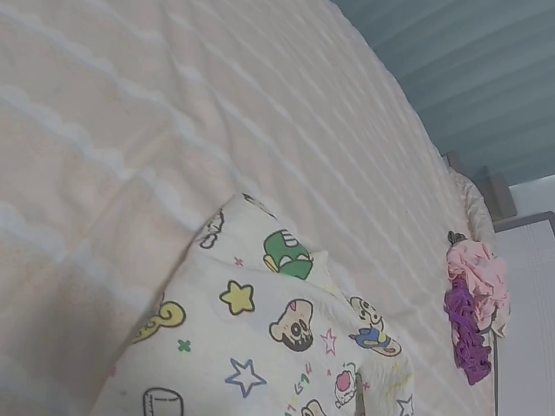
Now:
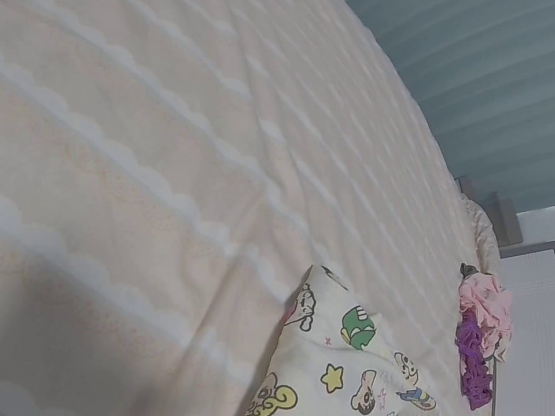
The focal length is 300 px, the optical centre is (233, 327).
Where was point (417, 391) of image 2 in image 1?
[373, 331]
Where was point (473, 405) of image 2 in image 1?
[470, 379]
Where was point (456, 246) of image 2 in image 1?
[442, 214]
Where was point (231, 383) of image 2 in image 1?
[121, 308]
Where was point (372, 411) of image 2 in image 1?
[310, 350]
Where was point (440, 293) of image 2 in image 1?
[422, 255]
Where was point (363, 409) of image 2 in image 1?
[292, 343]
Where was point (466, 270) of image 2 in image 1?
[454, 238]
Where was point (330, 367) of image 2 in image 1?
[234, 285]
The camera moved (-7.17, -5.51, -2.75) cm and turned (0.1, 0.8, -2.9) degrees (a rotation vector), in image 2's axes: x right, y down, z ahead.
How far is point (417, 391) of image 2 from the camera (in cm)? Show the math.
Match in image 1: (373, 331)
Lens distortion: too large to triangulate
Depth by eye ≈ 28.5 cm
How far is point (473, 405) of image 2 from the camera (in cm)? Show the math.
Match in image 1: (470, 379)
Lens distortion: too large to triangulate
Depth by eye ≈ 76.0 cm
